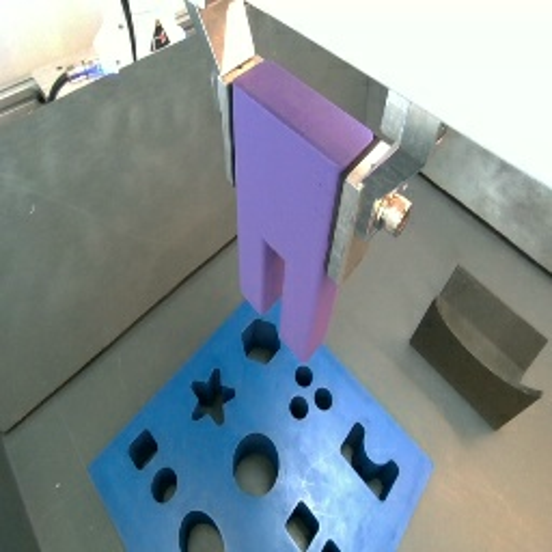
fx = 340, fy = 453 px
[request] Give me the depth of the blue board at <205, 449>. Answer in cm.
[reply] 31.4 cm
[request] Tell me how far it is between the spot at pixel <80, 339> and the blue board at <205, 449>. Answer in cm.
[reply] 18.7 cm
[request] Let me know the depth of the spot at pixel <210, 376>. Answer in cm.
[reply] 34.7 cm
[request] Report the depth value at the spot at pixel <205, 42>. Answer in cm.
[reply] 13.0 cm
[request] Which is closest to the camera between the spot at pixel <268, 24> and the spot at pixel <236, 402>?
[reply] the spot at pixel <236, 402>
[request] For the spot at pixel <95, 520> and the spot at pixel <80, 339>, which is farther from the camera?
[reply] the spot at pixel <80, 339>
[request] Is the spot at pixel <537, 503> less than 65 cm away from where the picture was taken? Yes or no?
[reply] yes
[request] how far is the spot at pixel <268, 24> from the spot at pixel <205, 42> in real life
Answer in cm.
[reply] 37.9 cm
